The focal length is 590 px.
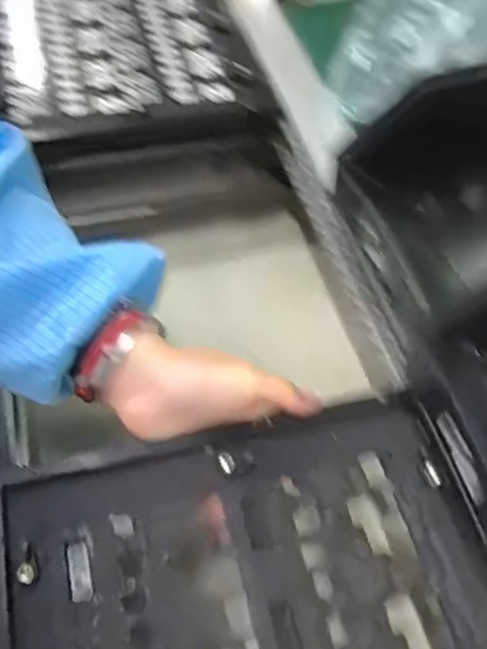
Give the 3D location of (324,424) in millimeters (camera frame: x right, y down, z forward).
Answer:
(50, 62, 365)

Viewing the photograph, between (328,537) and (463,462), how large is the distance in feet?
0.286

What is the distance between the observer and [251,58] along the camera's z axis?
0.606m

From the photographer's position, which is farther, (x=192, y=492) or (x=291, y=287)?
(x=291, y=287)

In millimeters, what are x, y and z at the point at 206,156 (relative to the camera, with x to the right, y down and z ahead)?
(-42, -188, 667)

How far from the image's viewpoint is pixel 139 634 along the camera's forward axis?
29.7 cm

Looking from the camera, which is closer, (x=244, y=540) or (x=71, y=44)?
(x=244, y=540)

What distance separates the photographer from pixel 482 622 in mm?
307

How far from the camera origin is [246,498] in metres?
0.342

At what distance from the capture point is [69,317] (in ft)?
1.048

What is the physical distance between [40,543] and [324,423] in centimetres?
17.9

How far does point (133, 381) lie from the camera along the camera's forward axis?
1.067 feet

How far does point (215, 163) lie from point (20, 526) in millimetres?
460

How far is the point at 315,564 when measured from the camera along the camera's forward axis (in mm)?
325

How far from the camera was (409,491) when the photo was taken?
34.8 cm

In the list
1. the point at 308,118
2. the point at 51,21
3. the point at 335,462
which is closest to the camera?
the point at 335,462

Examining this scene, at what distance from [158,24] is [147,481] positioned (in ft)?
1.679

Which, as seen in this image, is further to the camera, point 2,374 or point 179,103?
point 179,103

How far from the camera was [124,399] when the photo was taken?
32.8 cm

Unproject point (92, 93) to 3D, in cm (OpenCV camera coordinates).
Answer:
(-14.2, -21.7, 55.8)

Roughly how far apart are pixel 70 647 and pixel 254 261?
399 mm

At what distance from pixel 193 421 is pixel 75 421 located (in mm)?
167

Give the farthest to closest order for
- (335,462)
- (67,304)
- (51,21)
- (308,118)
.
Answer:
(51,21), (308,118), (335,462), (67,304)
